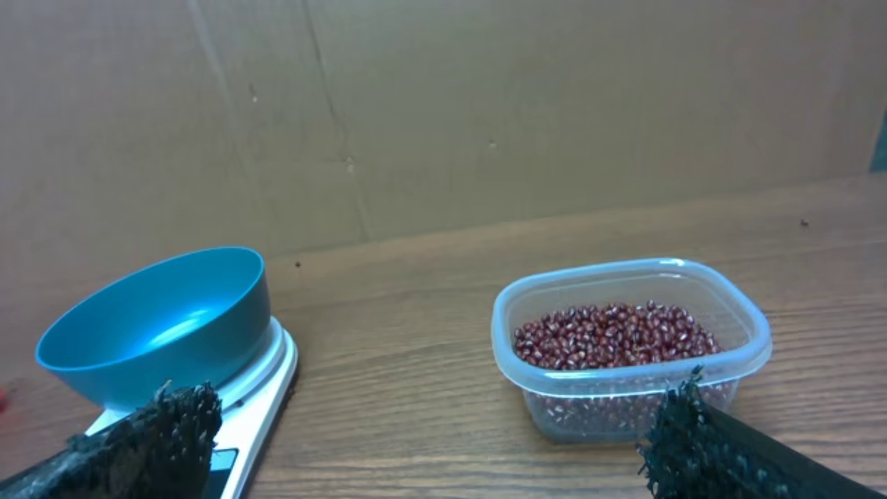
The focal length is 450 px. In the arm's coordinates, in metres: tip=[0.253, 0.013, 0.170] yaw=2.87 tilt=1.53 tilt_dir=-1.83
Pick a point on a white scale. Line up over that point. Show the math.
White scale: pixel (254, 390)
Going straight down, the gripper lands: below the image
Error right in the image ≈ -0.178 m
Error up in the image ≈ 0.195 m
Image right, in the arm's axes = (cos(yaw), sin(yaw)) = (cos(2.87), sin(2.87)) = (-0.963, 0.268)
Image up, in the arm's axes = (-sin(yaw), cos(yaw)) = (-0.268, -0.963)
Move = error right * image right + error up * image up = -0.178 * (-0.963, 0.268) + 0.195 * (-0.268, -0.963) = (0.119, -0.235) m
Goal = tip + move = (0.253, 0.013) + (0.119, -0.235) = (0.372, -0.222) m
Distance to move = sqrt(0.119^2 + (-0.235)^2) = 0.263 m
Lined up to begin with (within 0.02 m)? 0.263 >= 0.02, so no
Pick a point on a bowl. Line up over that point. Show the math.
Bowl: pixel (589, 404)
Going straight down, the gripper lands: below the image
Error right in the image ≈ 0.062 m
Error up in the image ≈ 0.119 m
Image right, in the arm's axes = (cos(yaw), sin(yaw)) = (cos(2.87), sin(2.87)) = (-0.963, 0.268)
Image up, in the arm's axes = (-sin(yaw), cos(yaw)) = (-0.268, -0.963)
Move = error right * image right + error up * image up = 0.062 * (-0.963, 0.268) + 0.119 * (-0.268, -0.963) = (-0.092, -0.098) m
Goal = tip + move = (0.253, 0.013) + (-0.092, -0.098) = (0.161, -0.085) m
Distance to move = sqrt((-0.092)^2 + (-0.098)^2) = 0.134 m
Lined up to begin with (within 0.02 m)? 0.134 >= 0.02, so no
